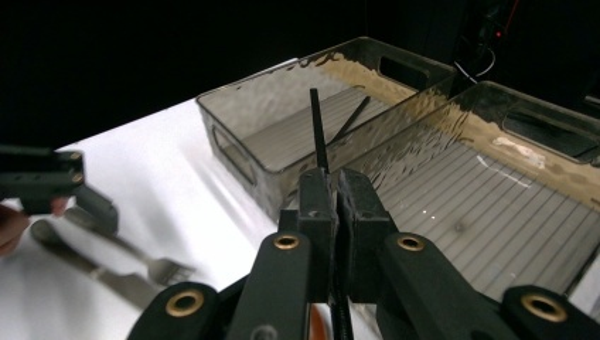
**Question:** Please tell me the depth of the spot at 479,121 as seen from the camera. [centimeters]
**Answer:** 35.0 centimeters

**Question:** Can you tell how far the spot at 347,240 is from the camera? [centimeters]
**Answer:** 7.7 centimeters

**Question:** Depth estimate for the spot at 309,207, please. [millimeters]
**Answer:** 79 millimeters

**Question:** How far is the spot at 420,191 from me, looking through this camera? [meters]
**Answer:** 0.317 meters

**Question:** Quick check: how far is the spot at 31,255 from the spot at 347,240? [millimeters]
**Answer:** 346 millimeters

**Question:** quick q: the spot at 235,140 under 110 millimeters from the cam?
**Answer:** nope

